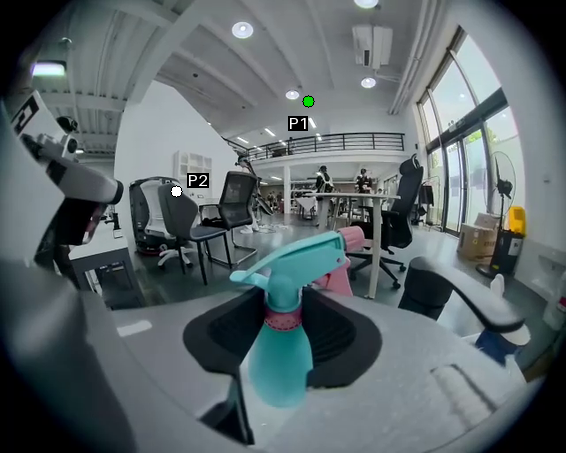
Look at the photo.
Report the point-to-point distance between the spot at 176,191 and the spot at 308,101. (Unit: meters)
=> 6.93 m.
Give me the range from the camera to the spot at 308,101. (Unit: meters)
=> 4.73 m.
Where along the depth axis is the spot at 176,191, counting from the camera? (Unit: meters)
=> 0.72 m.
